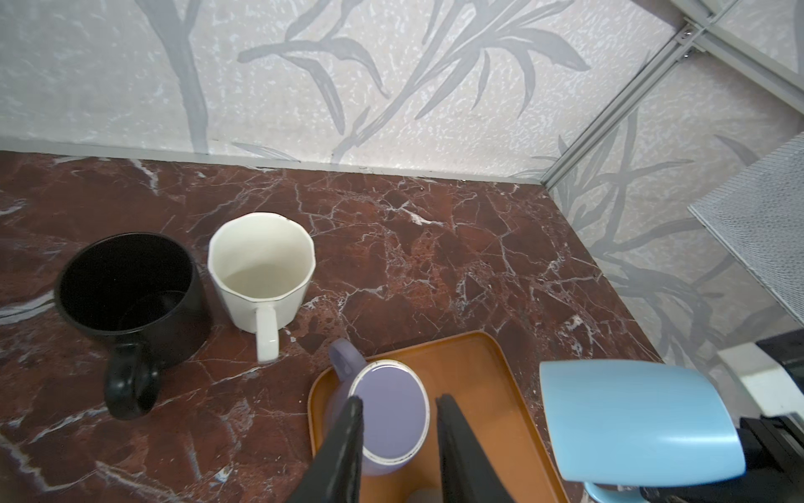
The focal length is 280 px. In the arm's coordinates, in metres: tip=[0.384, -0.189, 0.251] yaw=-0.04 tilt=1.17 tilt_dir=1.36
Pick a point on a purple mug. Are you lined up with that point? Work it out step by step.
Purple mug: at (389, 388)
Where the gripper would land if it went straight down: (304, 465)
Offset right in the image ~ 0.051 m
Offset up in the image ~ 0.047 m
Image right, in the arm's axes = (cos(yaw), sin(yaw)) = (cos(-0.04), sin(-0.04)) = (0.999, -0.040)
Image up, in the arm's axes = (-sin(yaw), cos(yaw)) = (0.040, 0.999)
Move = offset right * image right + offset up * image up = 0.051 * (0.999, -0.040) + 0.047 * (0.040, 0.999) = (0.053, 0.045) m
Goal = tip + move = (0.384, -0.189) + (0.053, 0.045) = (0.437, -0.144) m
Length of the move = sqrt(0.053**2 + 0.045**2) = 0.070 m
Lined up (within 0.02 m)? 0.070 >= 0.02, so no
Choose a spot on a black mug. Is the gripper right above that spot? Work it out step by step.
Black mug: at (130, 290)
Where the gripper would land if it went straight down: (304, 465)
Offset right in the image ~ -0.188 m
Offset up in the image ~ 0.122 m
Image right, in the arm's axes = (cos(yaw), sin(yaw)) = (cos(-0.04), sin(-0.04)) = (0.999, -0.040)
Image up, in the arm's axes = (-sin(yaw), cos(yaw)) = (0.040, 0.999)
Move = offset right * image right + offset up * image up = -0.188 * (0.999, -0.040) + 0.122 * (0.040, 0.999) = (-0.183, 0.129) m
Goal = tip + move = (0.384, -0.189) + (-0.183, 0.129) = (0.201, -0.060) m
Length of the move = sqrt((-0.183)**2 + 0.129**2) = 0.224 m
Lined up (within 0.02 m)? 0.224 >= 0.02, so no
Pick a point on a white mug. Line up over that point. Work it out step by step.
White mug: at (261, 260)
Where the gripper would land if it went straight down: (304, 465)
Offset right in the image ~ -0.085 m
Offset up in the image ~ 0.164 m
Image right, in the arm's axes = (cos(yaw), sin(yaw)) = (cos(-0.04), sin(-0.04)) = (0.999, -0.040)
Image up, in the arm's axes = (-sin(yaw), cos(yaw)) = (0.040, 0.999)
Move = offset right * image right + offset up * image up = -0.085 * (0.999, -0.040) + 0.164 * (0.040, 0.999) = (-0.078, 0.167) m
Goal = tip + move = (0.384, -0.189) + (-0.078, 0.167) = (0.306, -0.022) m
Length of the move = sqrt((-0.078)**2 + 0.167**2) = 0.184 m
Already lined up (within 0.02 m)? 0.184 >= 0.02, so no
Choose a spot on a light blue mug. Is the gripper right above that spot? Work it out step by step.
Light blue mug: at (640, 426)
Where the gripper would land if it went straight down: (304, 465)
Offset right in the image ~ 0.190 m
Offset up in the image ~ 0.011 m
Image right, in the arm's axes = (cos(yaw), sin(yaw)) = (cos(-0.04), sin(-0.04)) = (0.999, -0.040)
Image up, in the arm's axes = (-sin(yaw), cos(yaw)) = (0.040, 0.999)
Move = offset right * image right + offset up * image up = 0.190 * (0.999, -0.040) + 0.011 * (0.040, 0.999) = (0.190, 0.003) m
Goal = tip + move = (0.384, -0.189) + (0.190, 0.003) = (0.574, -0.186) m
Length of the move = sqrt(0.190**2 + 0.003**2) = 0.190 m
Lined up (within 0.02 m)? 0.190 >= 0.02, so no
